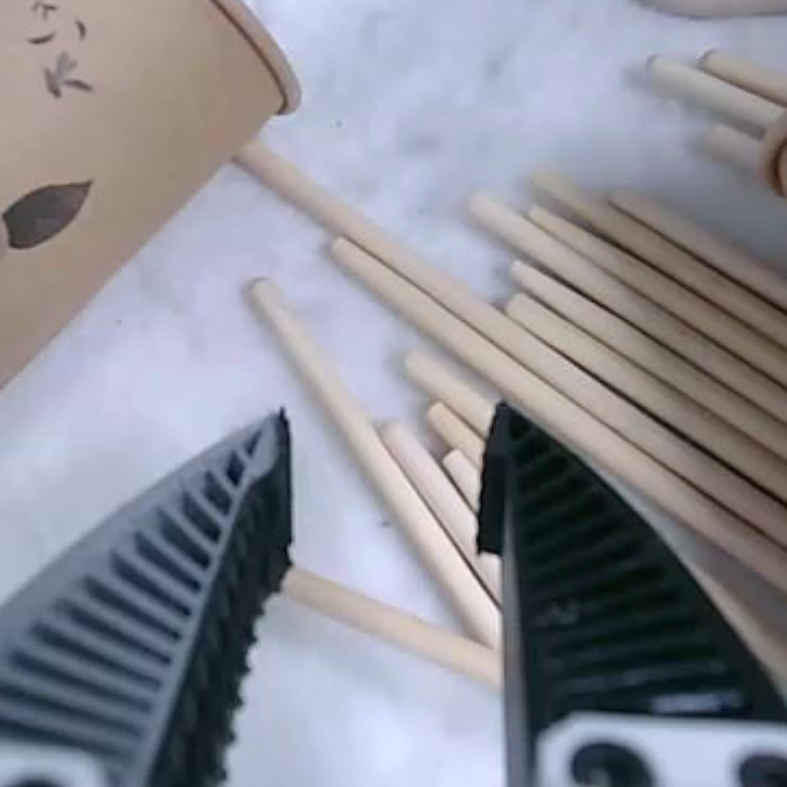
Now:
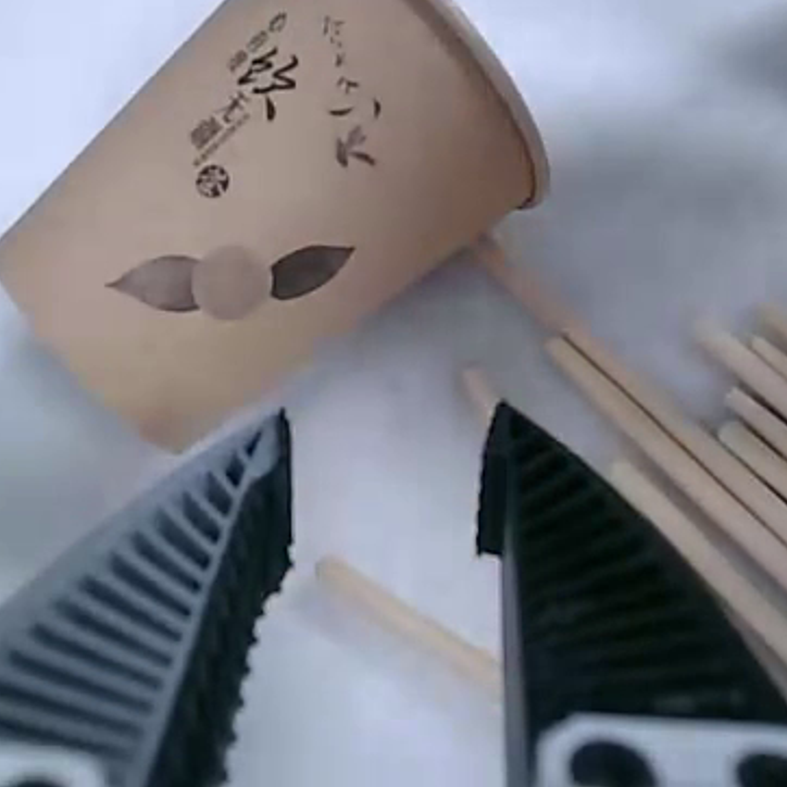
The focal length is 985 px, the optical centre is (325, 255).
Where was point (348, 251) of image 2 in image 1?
[85, 186]
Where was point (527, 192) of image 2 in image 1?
[278, 96]
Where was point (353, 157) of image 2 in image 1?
[66, 86]
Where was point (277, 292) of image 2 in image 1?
[15, 241]
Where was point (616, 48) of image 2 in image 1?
out of view
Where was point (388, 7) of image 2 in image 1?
out of view
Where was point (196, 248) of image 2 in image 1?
out of view
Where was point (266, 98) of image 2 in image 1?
out of view
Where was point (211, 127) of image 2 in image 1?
out of view
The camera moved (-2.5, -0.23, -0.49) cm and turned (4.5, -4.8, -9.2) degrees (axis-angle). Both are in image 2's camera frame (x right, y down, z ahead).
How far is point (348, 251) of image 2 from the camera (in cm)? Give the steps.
Match in image 1: (85, 186)
Lens distortion: small
Without the rotation = (85, 186) rotated by (-4.5, 4.8, 9.2) degrees = (179, 233)
Parallax in x = 179 − 348 = -169 px
Pixels from centre = 179 − 325 = -146 px
Depth = (focal length × move right − pixels from centre × move ahead) / parallax = (985 × (-2.5) − (-146) × (-0.49)) / (-169) = (-2462.5 − 71.54) / (-169) = -2534.04 / (-169) = 15.0 cm
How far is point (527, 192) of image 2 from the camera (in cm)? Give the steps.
Match in image 1: (278, 96)
Lens distortion: small
Without the rotation = (278, 96) rotated by (-4.5, 4.8, 9.2) degrees = (380, 175)
Parallax in x = 380 − 527 = -147 px
Pixels from centre = 380 − 325 = 55 px
Depth = (focal length × move right − pixels from centre × move ahead) / parallax = (985 × (-2.5) − 55 × (-0.49)) / (-147) = (-2462.5 − (-26.95)) / (-147) = -2435.55 / (-147) = 16.6 cm
